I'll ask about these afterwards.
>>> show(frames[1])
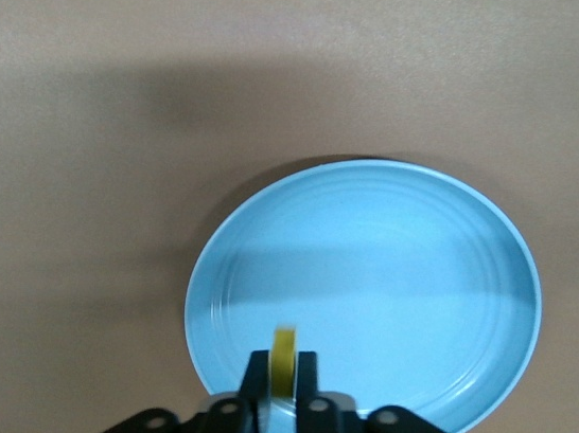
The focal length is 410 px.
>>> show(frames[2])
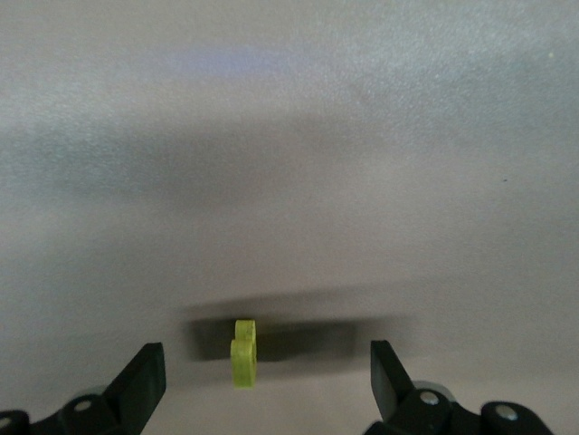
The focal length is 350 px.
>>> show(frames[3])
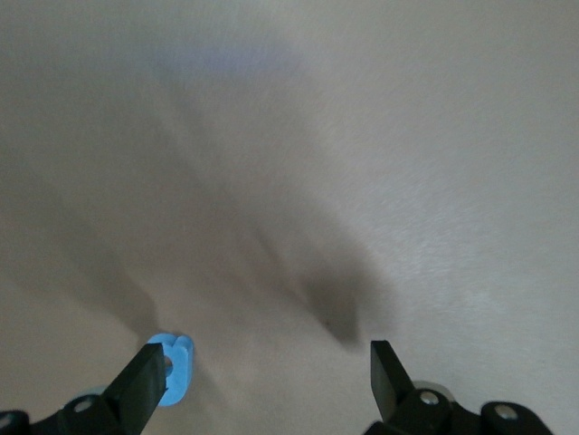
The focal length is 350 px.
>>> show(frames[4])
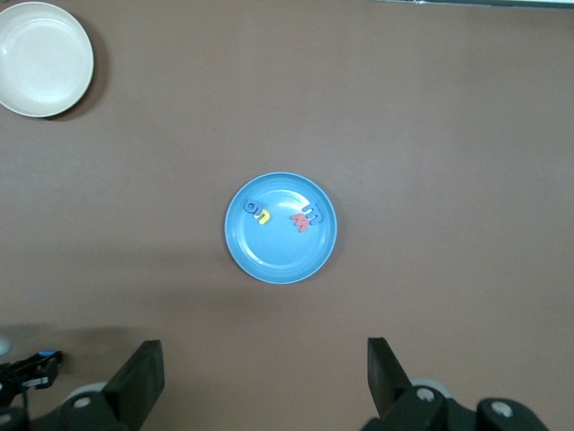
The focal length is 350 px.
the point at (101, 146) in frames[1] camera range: 223 millimeters
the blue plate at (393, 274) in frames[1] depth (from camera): 234 millimeters
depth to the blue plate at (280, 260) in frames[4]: 631 millimeters
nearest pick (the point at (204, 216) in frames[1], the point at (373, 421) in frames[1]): the point at (373, 421) in frames[1]
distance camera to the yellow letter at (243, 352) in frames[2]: 139 millimeters
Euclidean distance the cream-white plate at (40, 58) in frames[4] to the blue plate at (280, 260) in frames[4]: 567 millimeters
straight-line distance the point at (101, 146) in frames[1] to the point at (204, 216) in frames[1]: 65 millimeters
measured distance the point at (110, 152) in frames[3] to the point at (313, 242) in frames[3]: 95 millimeters
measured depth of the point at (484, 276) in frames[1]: 225 millimeters
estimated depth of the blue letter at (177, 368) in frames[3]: 158 millimeters
